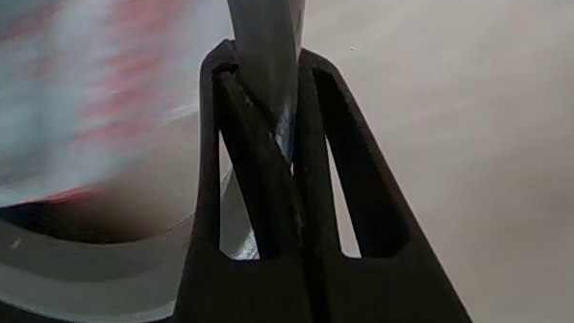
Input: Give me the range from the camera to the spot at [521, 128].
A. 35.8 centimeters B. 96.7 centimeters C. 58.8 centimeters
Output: C.
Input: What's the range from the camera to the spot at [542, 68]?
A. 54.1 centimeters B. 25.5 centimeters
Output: A.
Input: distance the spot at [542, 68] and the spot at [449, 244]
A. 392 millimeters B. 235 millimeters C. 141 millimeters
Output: B.
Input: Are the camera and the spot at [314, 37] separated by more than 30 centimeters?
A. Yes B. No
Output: A.
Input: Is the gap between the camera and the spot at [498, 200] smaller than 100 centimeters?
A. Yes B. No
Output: A.
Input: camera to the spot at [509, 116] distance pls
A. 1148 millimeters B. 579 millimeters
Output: B.
